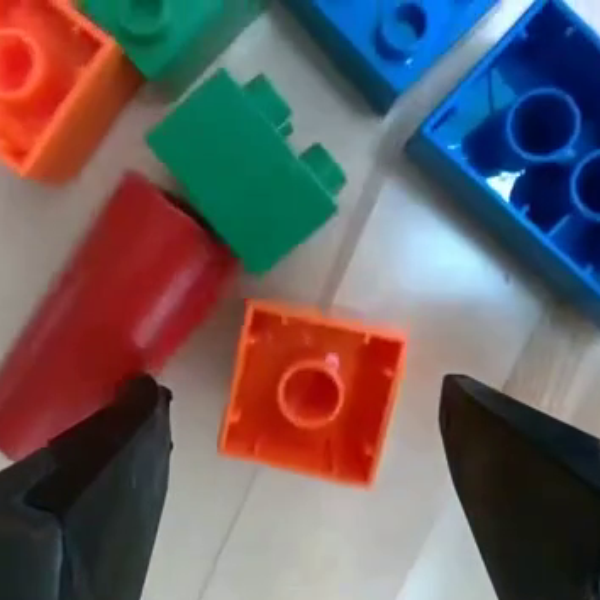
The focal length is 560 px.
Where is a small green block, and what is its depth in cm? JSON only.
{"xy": [261, 192], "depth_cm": 9.5}
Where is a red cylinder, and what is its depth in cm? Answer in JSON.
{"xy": [148, 273], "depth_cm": 10.2}
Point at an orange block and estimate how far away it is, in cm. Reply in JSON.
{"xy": [317, 375], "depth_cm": 10.9}
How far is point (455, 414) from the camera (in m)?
0.098
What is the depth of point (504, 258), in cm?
12.2
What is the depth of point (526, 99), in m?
0.097
